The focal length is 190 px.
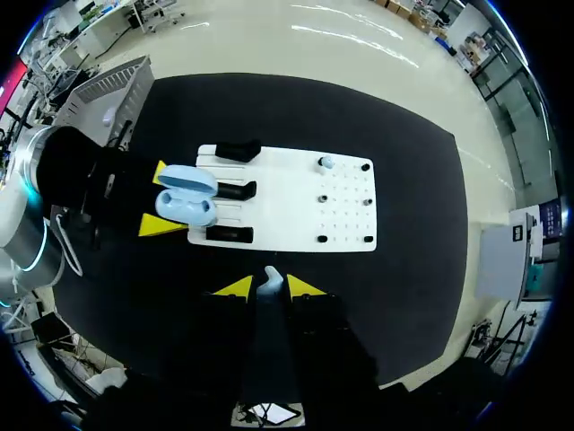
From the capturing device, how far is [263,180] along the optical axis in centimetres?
28.0

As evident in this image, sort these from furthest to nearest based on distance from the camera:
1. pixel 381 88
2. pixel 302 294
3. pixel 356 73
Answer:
1. pixel 381 88
2. pixel 356 73
3. pixel 302 294

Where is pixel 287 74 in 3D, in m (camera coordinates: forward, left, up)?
(0.323, -0.023, 0.284)

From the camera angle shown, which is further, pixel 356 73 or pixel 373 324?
pixel 356 73

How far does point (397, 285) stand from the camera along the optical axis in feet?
0.90

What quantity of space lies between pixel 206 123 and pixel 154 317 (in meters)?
0.35

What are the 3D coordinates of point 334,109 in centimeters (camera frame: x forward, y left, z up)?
(31.5, -11.2, 19.0)

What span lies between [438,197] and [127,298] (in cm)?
65.2

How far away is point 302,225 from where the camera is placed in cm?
27.5

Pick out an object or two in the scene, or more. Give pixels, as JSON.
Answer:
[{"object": "white earbud", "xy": [270, 281]}]

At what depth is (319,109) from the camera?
31.2 cm

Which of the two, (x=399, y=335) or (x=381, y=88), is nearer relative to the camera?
(x=399, y=335)

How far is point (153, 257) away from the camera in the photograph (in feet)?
0.82

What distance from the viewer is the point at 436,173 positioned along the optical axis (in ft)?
1.03

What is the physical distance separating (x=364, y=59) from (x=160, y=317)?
59.2 centimetres

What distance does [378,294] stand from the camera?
0.885 ft

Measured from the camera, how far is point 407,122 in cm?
32.9

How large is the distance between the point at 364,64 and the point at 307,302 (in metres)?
0.41
